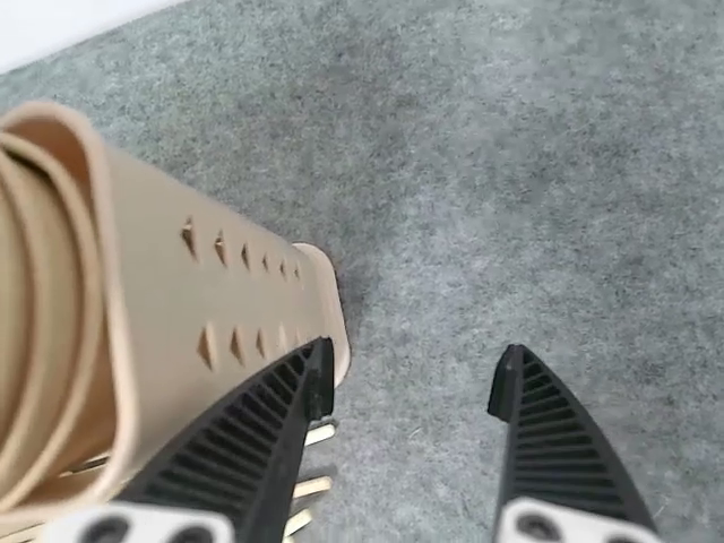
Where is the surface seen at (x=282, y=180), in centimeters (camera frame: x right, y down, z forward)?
(-4.6, -4.7, 25.8)

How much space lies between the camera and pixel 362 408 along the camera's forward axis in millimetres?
237

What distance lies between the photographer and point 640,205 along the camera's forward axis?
22.1 centimetres

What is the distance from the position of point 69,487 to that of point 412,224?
178 millimetres

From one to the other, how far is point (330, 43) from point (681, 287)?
200mm

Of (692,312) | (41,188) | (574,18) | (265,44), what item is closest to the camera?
(41,188)

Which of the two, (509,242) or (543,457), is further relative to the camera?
(509,242)

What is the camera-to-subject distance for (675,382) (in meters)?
0.211

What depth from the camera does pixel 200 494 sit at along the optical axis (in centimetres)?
7.9

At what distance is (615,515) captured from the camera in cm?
7.7

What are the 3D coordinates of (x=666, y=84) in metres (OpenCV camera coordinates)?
(0.129, -0.083, 0.225)

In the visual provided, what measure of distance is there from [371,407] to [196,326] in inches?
5.39

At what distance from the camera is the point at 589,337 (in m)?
0.220

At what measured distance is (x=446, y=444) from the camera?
22.8 cm

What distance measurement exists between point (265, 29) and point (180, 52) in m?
0.050

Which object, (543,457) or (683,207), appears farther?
(683,207)

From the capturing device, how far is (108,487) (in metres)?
0.085

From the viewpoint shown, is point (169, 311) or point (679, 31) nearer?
point (169, 311)

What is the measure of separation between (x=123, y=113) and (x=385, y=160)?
0.494 ft

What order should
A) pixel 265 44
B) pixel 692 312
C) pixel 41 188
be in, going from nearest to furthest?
pixel 41 188 → pixel 692 312 → pixel 265 44

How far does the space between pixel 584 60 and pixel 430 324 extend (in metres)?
0.139

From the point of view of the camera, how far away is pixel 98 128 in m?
0.284

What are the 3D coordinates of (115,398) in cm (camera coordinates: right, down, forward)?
(-4.7, 2.3, 9.3)
